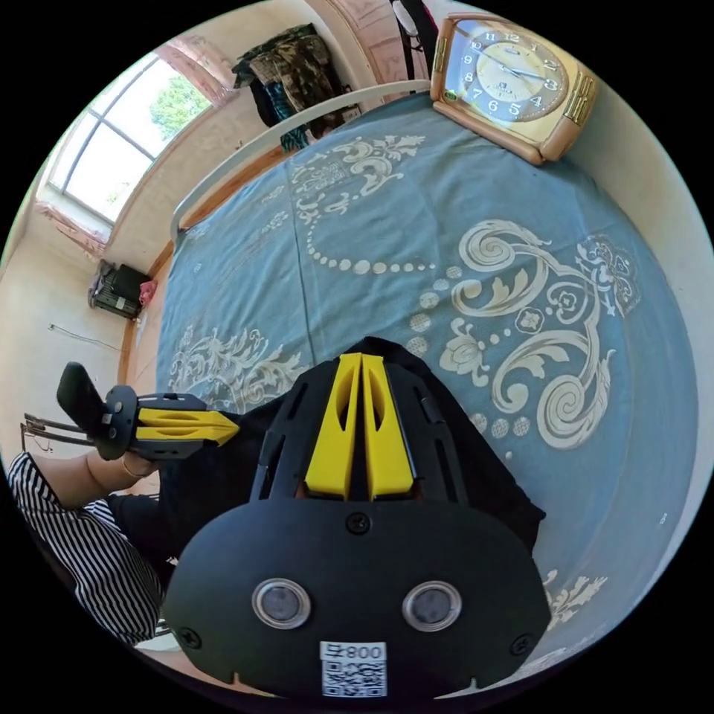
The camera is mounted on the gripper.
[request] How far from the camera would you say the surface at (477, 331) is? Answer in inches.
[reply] 8.4
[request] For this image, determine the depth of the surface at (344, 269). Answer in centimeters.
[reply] 28.7
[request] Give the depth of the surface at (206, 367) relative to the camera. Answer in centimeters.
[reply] 34.8
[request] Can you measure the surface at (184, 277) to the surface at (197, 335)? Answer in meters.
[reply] 0.283
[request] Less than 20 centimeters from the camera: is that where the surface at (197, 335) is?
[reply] No.
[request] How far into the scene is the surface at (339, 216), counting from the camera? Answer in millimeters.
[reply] 315
